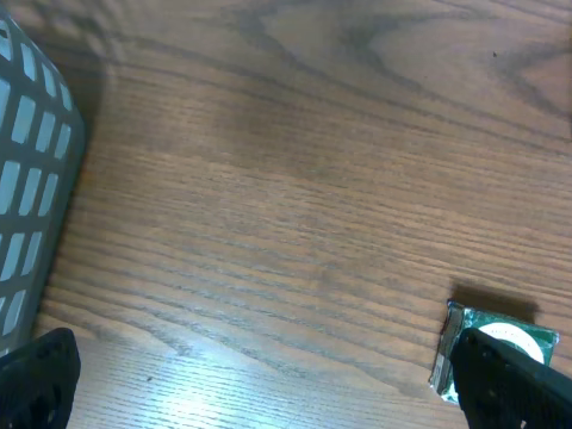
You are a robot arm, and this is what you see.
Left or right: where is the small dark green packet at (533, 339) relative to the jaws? Right.
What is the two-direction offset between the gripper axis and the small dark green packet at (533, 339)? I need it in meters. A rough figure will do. 0.18 meters to the right and 0.11 meters down.
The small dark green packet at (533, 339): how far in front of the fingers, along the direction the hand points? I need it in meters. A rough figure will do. Roughly 0.12 meters.
